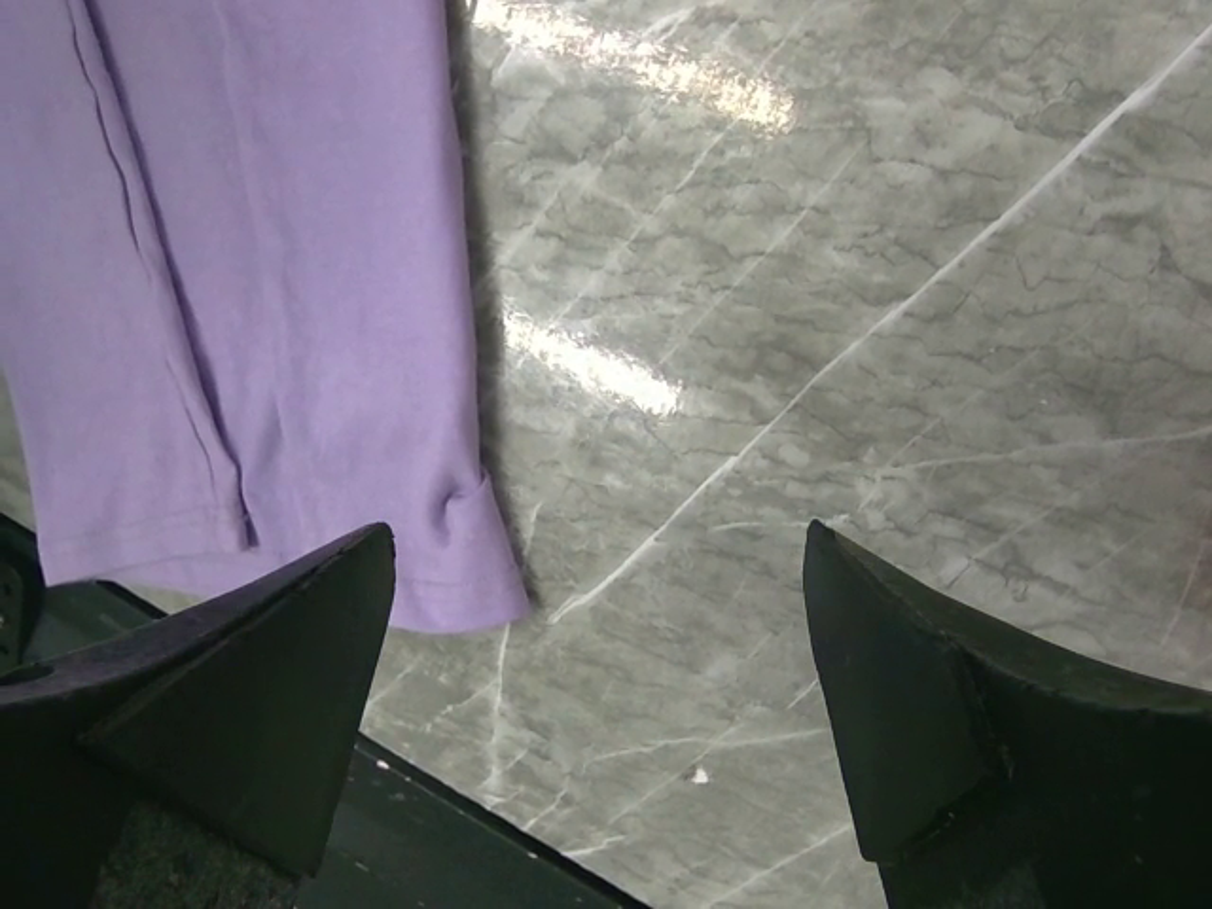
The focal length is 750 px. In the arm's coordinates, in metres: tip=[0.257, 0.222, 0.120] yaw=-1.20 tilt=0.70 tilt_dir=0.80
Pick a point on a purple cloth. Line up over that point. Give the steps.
Purple cloth: pixel (237, 339)
Going straight down, the gripper lands at: (717, 430)
Error right in the image ~ -0.199 m
Error up in the image ~ 0.024 m
Image right, in the arm's axes = (cos(yaw), sin(yaw)) = (cos(-1.20), sin(-1.20)) = (0.362, -0.932)
Image up, in the arm's axes = (-sin(yaw), cos(yaw)) = (0.932, 0.362)
Move = error right * image right + error up * image up = -0.199 * (0.362, -0.932) + 0.024 * (0.932, 0.362) = (-0.050, 0.194) m
New position = tip + move = (0.257, 0.222) + (-0.050, 0.194) = (0.207, 0.416) m
Distance to move = sqrt((-0.050)**2 + 0.194**2) = 0.200 m
Already lined up (within 0.02 m)? 0.200 >= 0.02, so no
